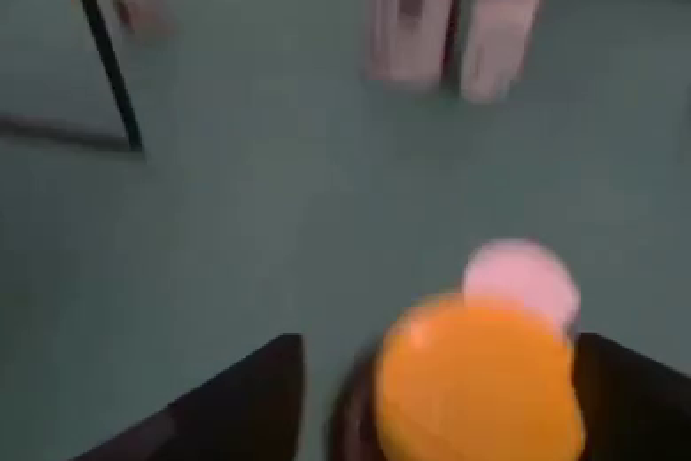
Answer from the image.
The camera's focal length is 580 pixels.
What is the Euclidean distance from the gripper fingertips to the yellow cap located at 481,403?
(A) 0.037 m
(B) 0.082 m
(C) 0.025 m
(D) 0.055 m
C
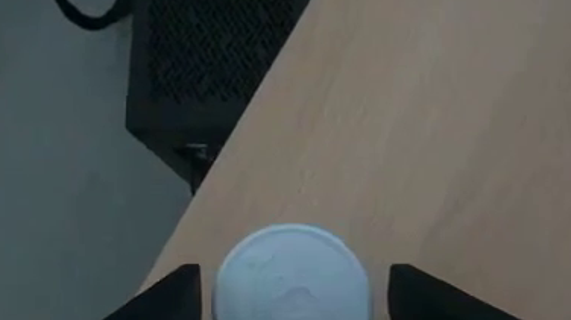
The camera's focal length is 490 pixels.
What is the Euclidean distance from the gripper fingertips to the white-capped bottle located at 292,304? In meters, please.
0.010 m.
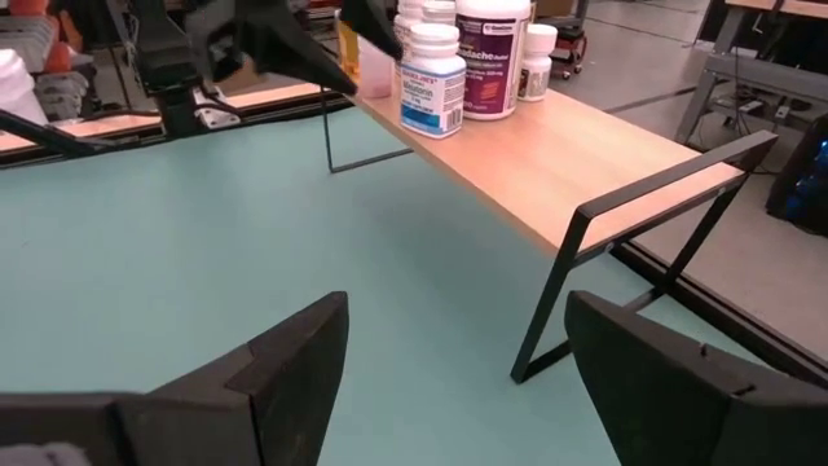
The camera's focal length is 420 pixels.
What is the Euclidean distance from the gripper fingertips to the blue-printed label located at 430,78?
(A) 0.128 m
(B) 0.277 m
B
